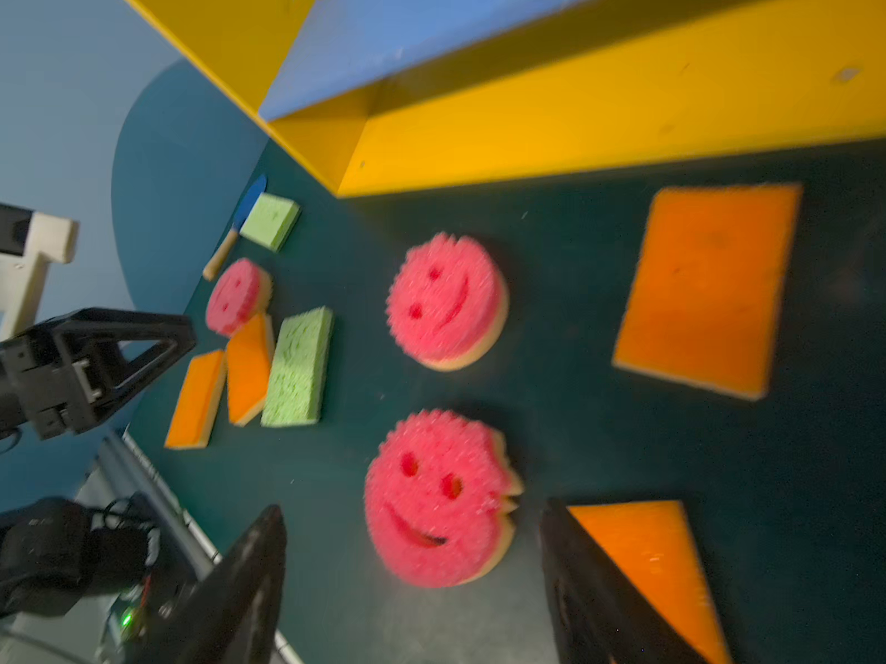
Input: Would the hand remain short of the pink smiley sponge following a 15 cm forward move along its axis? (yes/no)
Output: No.
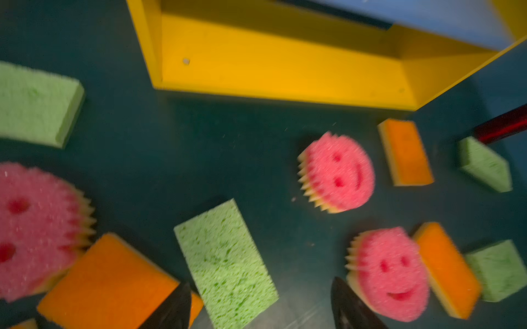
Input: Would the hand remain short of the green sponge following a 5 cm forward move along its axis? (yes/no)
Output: Yes.
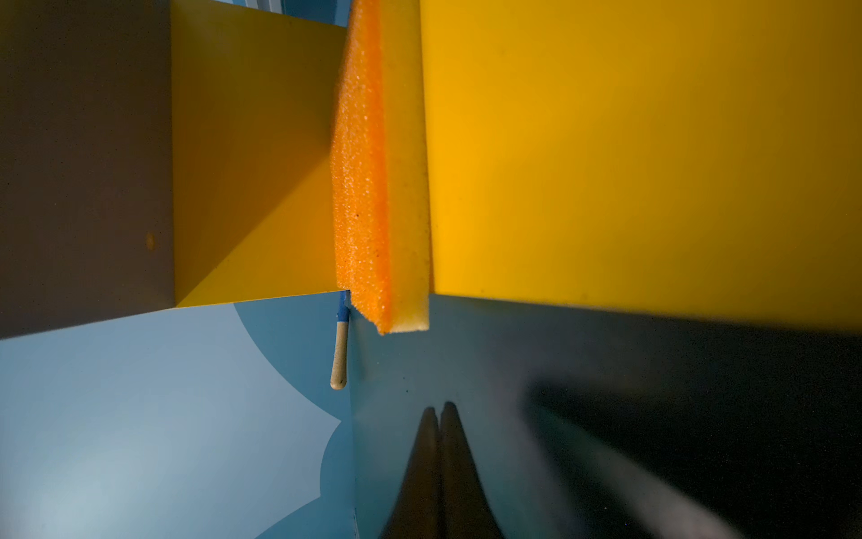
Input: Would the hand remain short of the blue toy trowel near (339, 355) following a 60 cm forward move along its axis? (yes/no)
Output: No.
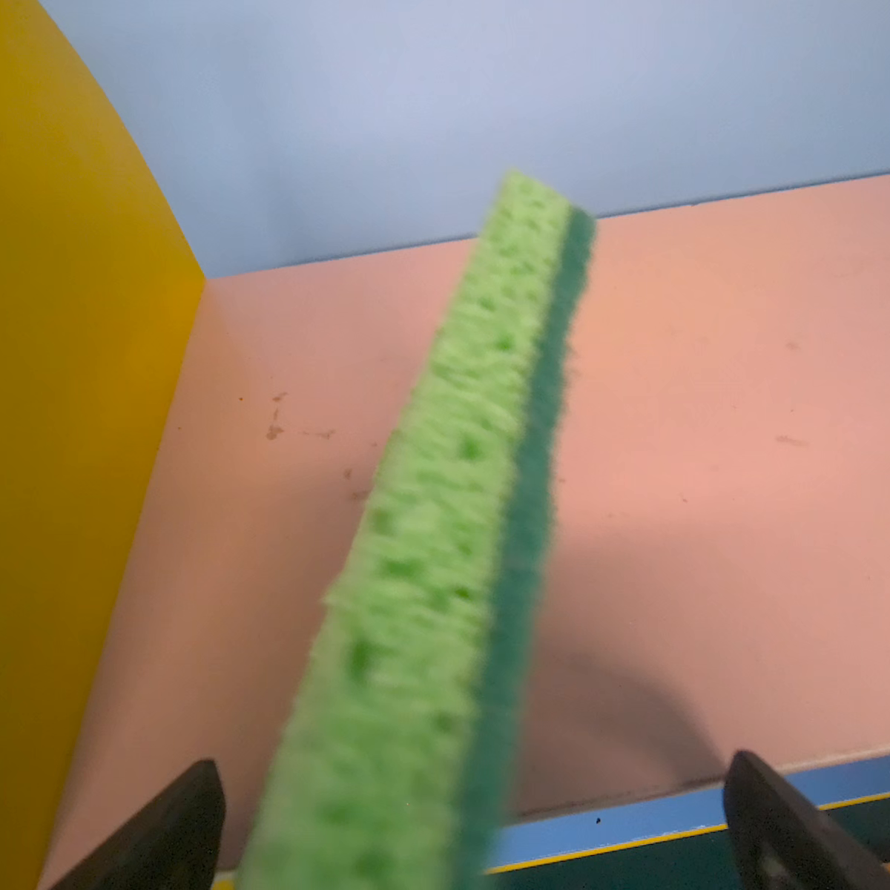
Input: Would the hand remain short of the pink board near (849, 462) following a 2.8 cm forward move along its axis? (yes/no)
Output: Yes.
